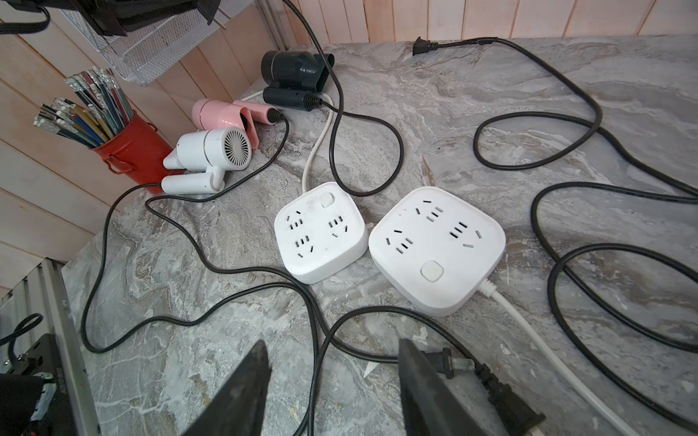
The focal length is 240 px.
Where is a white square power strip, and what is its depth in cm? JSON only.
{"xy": [437, 244], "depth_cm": 21.9}
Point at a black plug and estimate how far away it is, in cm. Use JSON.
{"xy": [520, 418], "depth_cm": 15.3}
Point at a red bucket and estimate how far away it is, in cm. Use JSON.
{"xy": [134, 153], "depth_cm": 41.9}
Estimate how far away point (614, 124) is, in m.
0.257
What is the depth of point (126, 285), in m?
0.371
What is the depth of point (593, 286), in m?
0.192
